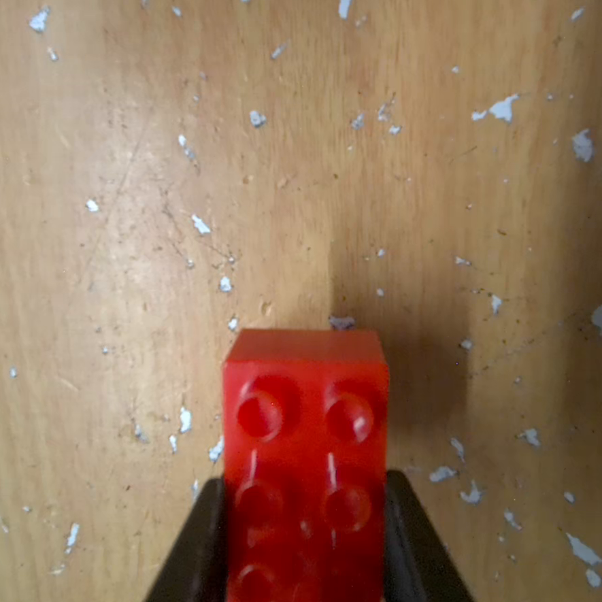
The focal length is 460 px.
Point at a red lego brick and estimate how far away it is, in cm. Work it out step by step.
Pixel: (305, 384)
Edge pixels: (226, 491), (383, 491)
Span in the image = 383 - 226 = 157 px
Physical span ≈ 2.8 cm
Distance = focal length · physical span / span in the image = 460 · 2.8 / 157 = 8.2 cm
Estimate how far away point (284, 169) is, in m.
0.139
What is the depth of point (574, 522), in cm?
14.8
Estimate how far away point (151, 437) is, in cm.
15.4
